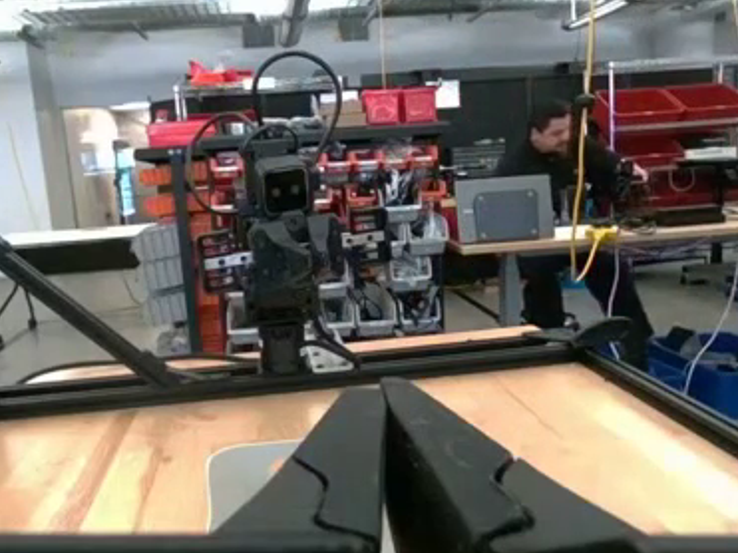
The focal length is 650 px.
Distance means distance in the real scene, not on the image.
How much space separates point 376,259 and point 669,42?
412.0 cm

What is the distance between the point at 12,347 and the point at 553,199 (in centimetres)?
337.6

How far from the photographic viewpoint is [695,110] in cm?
456.8

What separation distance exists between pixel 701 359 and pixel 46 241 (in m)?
3.922

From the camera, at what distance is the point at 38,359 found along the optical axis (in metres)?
3.675

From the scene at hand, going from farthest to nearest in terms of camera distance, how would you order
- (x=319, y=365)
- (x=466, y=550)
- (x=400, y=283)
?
1. (x=400, y=283)
2. (x=319, y=365)
3. (x=466, y=550)

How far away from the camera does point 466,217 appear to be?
2426 millimetres

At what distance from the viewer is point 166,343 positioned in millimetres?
2848

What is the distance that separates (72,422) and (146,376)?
9.4 centimetres

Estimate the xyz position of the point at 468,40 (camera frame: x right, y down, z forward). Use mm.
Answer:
(761, -1834, 5154)

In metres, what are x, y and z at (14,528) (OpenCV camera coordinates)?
(-0.280, 0.199, 0.482)

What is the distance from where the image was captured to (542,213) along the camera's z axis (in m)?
2.402

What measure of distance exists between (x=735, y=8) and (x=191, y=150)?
4526 mm

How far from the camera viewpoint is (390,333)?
2363 mm

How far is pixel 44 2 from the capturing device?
4.632m

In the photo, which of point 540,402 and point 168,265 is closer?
point 540,402

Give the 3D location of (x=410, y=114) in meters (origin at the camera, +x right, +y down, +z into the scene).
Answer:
(0.145, -0.588, 2.386)

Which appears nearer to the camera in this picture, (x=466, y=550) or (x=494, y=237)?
(x=466, y=550)

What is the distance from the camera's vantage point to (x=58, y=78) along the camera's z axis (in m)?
4.775

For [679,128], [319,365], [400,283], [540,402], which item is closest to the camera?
[540,402]

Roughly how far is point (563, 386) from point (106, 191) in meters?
4.768

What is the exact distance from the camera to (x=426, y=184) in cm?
243.2

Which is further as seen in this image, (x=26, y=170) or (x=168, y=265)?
(x=26, y=170)
